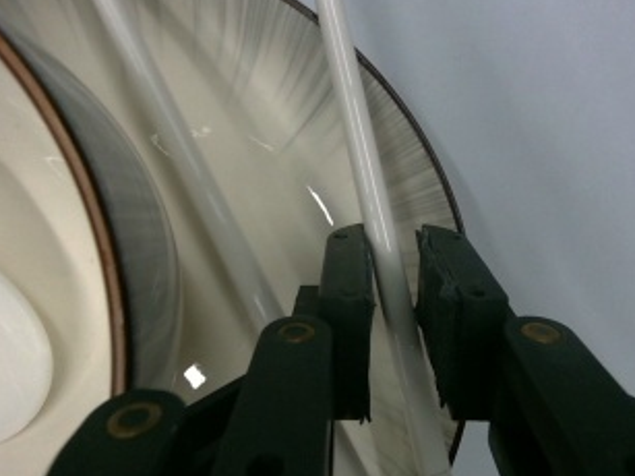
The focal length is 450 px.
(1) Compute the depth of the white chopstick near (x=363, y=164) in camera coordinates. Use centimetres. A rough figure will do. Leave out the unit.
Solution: 9
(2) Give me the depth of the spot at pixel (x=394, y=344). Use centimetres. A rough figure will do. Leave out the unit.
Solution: 9
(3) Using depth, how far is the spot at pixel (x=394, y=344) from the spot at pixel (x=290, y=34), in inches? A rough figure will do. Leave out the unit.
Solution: 3
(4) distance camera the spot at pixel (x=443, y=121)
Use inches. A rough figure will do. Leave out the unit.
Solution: 5
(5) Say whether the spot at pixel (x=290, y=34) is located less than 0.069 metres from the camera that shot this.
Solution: No
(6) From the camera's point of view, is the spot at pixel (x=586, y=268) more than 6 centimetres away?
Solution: Yes
